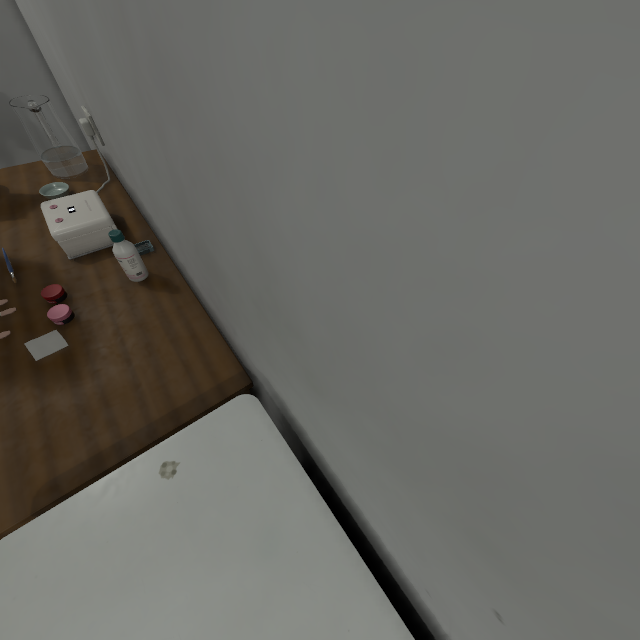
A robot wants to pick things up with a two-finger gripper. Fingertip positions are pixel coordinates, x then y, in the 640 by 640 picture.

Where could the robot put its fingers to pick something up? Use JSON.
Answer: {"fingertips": [[109, 248], [133, 241]]}

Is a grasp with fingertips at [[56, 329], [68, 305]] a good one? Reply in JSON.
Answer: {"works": true}

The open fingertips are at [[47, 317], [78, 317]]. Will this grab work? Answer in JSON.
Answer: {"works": true}

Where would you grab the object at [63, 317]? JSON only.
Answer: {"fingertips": [[48, 325], [78, 308]]}

